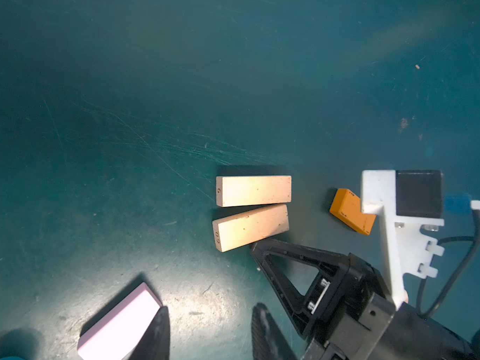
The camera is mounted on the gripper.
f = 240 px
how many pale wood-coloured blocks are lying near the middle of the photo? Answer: two blocks
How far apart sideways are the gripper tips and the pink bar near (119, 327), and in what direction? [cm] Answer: left 6.8
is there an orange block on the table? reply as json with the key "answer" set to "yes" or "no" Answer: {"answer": "yes"}
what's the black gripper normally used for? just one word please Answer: grasping
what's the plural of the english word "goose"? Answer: it's geese
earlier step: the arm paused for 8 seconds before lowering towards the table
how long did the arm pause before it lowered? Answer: 8 seconds
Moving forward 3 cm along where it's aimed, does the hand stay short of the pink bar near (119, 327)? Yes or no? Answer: yes
